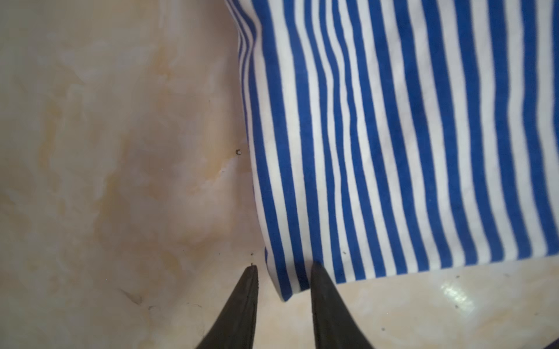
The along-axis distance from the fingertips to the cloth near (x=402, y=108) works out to 1 inch.
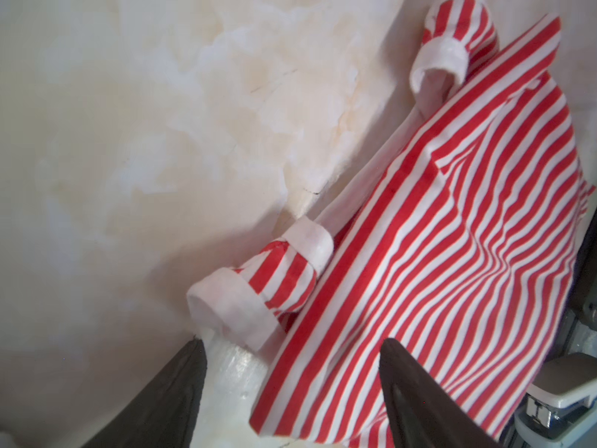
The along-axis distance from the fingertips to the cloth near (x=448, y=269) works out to 2 inches.
